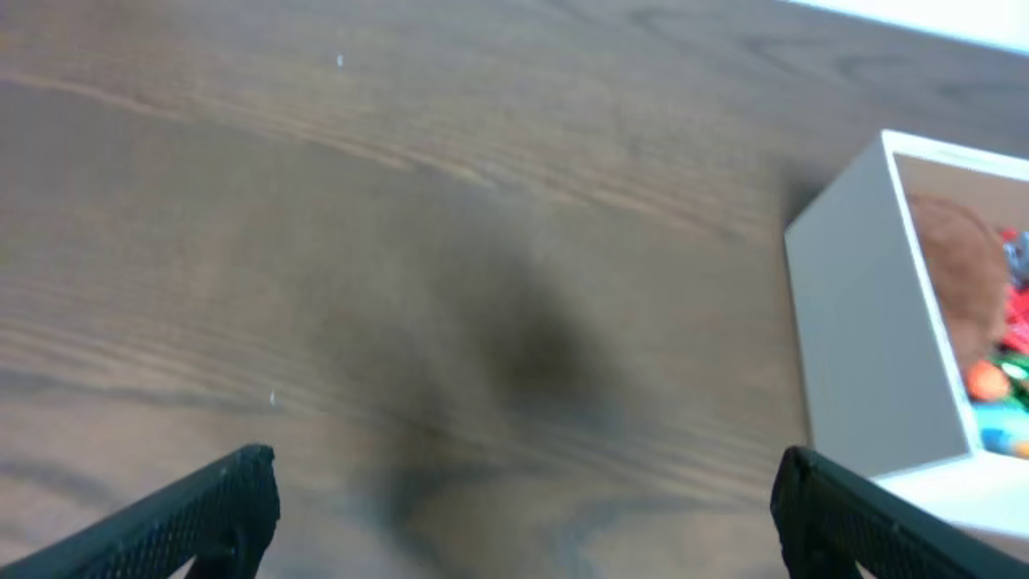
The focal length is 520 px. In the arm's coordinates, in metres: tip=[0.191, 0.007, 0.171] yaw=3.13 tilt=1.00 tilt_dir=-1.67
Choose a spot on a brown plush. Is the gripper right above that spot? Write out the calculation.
Brown plush: at (962, 246)
Where the gripper would land: (461, 555)
Error right in the picture ≈ 0.254 m
Error up in the picture ≈ 0.147 m
Picture right, in the arm's axes = (cos(yaw), sin(yaw)) = (cos(3.13), sin(3.13)) = (-1.000, 0.012)
Picture up, in the arm's axes = (-sin(yaw), cos(yaw)) = (-0.012, -1.000)
Move = error right × picture right + error up × picture up = 0.254 × (-1.000, 0.012) + 0.147 × (-0.012, -1.000) = (-0.256, -0.144) m
New position = tip + move = (0.191, 0.007) + (-0.256, -0.144) = (-0.065, -0.137) m
Length of the move = √((-0.256)² + (-0.144)²) = 0.294 m
Lined up (within 0.02 m)? 0.294 ≥ 0.02, so no
